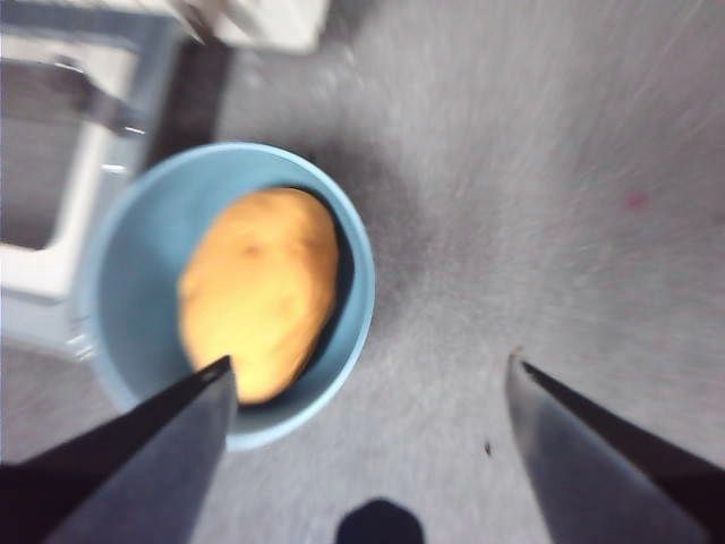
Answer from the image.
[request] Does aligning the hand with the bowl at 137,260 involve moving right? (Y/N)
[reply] N
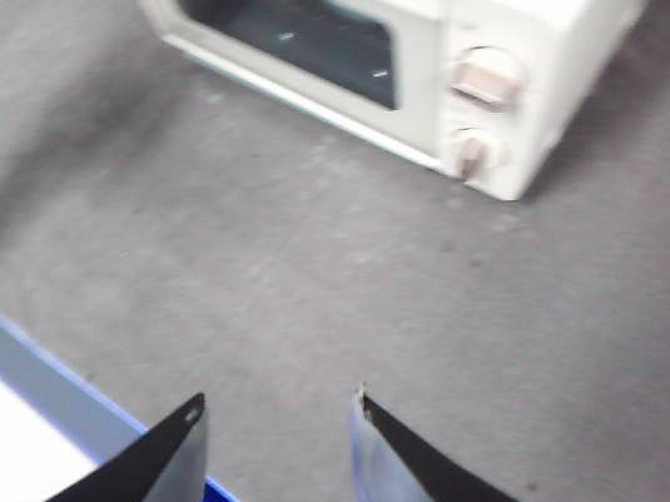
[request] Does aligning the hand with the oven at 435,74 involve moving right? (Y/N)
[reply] Y
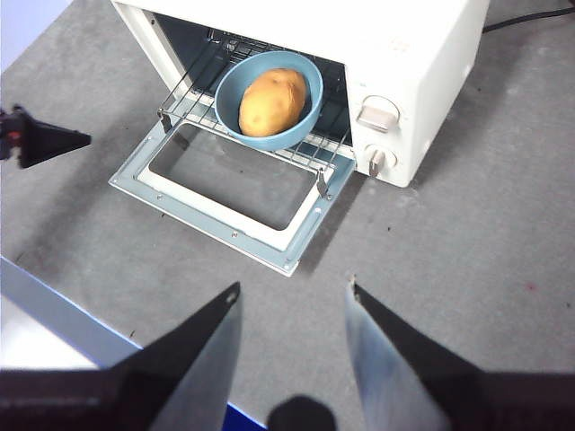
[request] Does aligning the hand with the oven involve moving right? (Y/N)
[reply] Y
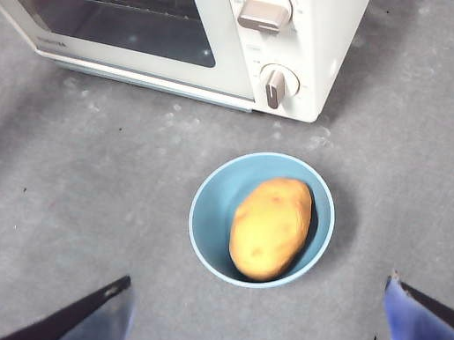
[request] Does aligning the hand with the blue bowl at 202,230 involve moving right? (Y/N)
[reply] N
